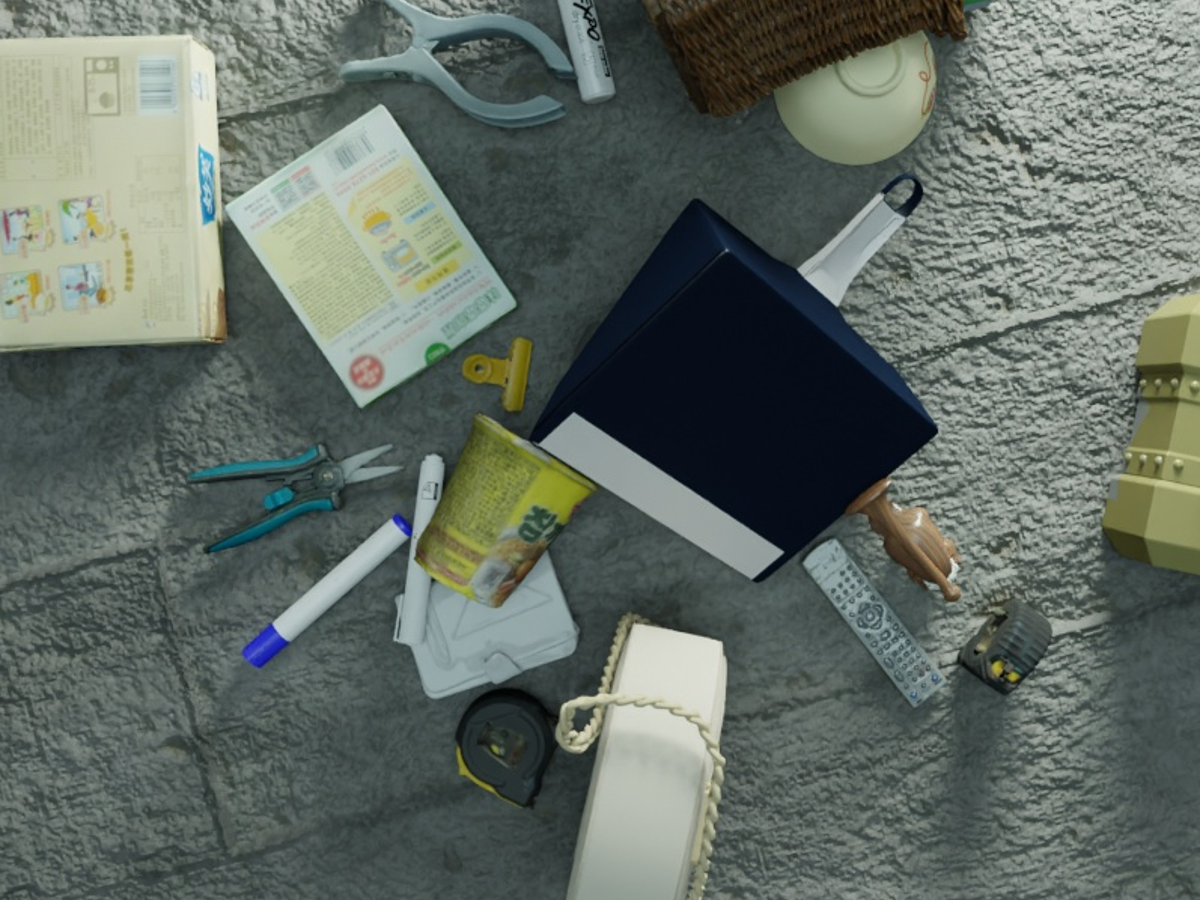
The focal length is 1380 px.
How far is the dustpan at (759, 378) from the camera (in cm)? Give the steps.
Opposite edges: (911, 175), (661, 525)
Physical span parallel to the image plane ≈ 28.4 cm
Span in pixels = sqrt((911 - 661)^2 + (525 - 175)^2) = 430 px
Distance from the camera = focal length * physical span / span in pixels = 1380 * 28.4 / 430 = 91.1 cm
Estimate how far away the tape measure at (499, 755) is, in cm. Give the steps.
Opposite edges: (529, 693), (486, 790)
Physical span parallel to the image plane ≈ 7.4 cm
Span in pixels = sqrt((529 - 486)^2 + (790 - 693)^2) = 106 px
Distance from the camera = focal length * physical span / span in pixels = 1380 * 7.4 / 106 = 96.3 cm
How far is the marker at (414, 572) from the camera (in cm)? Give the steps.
Opposite edges: (433, 453), (407, 646)
Physical span parallel to the image plane ≈ 13.5 cm
Span in pixels = sqrt((433 - 407)^2 + (646 - 453)^2) = 195 px
Distance from the camera = focal length * physical span / span in pixels = 1380 * 13.5 / 195 = 95.5 cm
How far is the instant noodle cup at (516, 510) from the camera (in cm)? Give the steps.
Opposite edges: (537, 447), (451, 589)
Physical span parallel to the image plane ≈ 11.2 cm
Span in pixels = sqrt((537 - 451)^2 + (589 - 447)^2) = 166 px
Distance from the camera = focal length * physical span / span in pixels = 1380 * 11.2 / 166 = 93.1 cm
